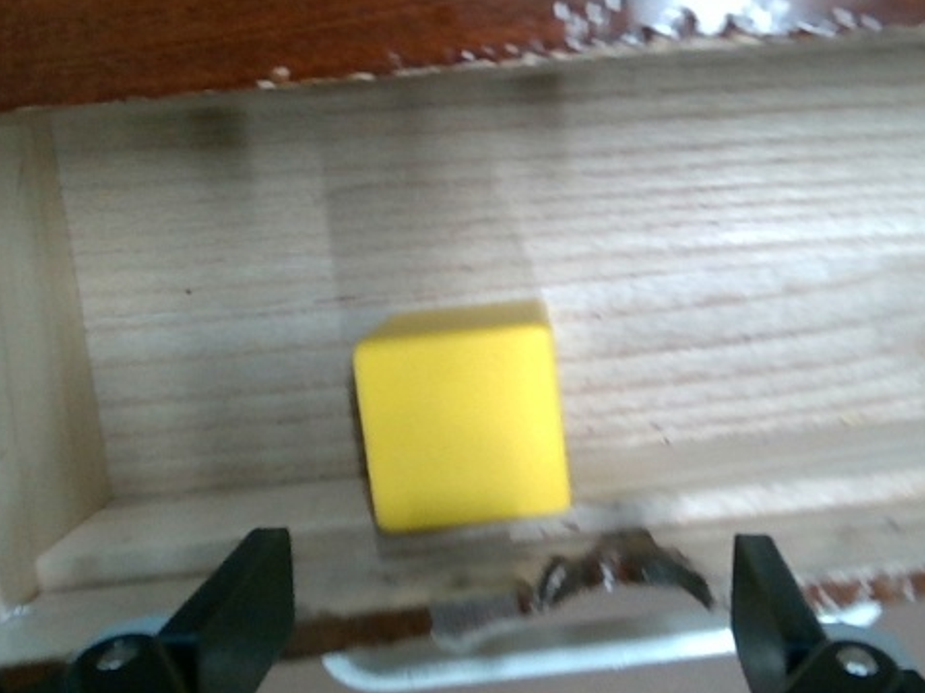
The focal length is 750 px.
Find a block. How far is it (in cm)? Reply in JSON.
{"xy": [462, 414], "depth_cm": 19.3}
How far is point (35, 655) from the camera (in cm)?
17.3
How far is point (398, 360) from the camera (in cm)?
19.1
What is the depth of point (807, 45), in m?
0.23
